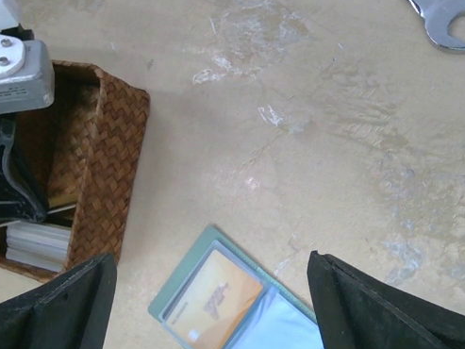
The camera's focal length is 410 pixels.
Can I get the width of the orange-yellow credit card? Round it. My estimate is 5 centimeters.
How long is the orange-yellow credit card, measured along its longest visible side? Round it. Roughly 9 centimeters.
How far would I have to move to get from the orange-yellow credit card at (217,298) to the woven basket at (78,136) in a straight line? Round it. I get 23 centimeters.
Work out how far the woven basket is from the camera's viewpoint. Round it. About 44 centimeters.
